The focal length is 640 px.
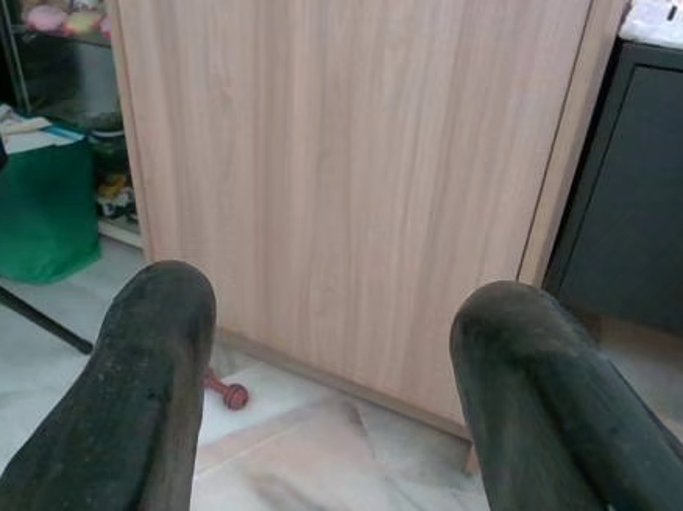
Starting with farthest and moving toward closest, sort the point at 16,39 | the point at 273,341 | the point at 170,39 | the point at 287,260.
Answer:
the point at 16,39 > the point at 273,341 > the point at 287,260 > the point at 170,39

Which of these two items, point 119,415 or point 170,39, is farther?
point 170,39

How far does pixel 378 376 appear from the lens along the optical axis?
87.5cm

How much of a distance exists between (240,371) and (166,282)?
3.130 feet

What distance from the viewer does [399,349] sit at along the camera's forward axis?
32.87 inches

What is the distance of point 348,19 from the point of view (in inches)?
25.45

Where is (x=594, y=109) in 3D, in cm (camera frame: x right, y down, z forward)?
(28.3, -16.3, 74.5)

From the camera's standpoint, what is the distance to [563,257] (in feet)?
2.771

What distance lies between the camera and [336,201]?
76.3 centimetres

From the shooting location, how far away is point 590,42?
0.570 m

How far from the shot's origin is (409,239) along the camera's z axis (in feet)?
2.441

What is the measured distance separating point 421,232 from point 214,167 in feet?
0.937

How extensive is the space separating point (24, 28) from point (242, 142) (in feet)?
2.330

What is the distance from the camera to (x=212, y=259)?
910mm

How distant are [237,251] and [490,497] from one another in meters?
0.806

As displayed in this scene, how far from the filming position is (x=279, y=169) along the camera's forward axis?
30.59 inches

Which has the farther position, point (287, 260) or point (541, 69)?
point (287, 260)

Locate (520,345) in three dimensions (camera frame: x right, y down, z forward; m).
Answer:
(0.023, 0.012, 0.084)

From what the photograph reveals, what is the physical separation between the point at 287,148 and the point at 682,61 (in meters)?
0.423

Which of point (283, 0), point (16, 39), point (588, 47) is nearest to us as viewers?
point (588, 47)

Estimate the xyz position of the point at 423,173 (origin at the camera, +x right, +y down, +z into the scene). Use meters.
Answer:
(0.086, -0.087, 0.694)

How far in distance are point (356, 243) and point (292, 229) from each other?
0.296 ft

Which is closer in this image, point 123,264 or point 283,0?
point 283,0
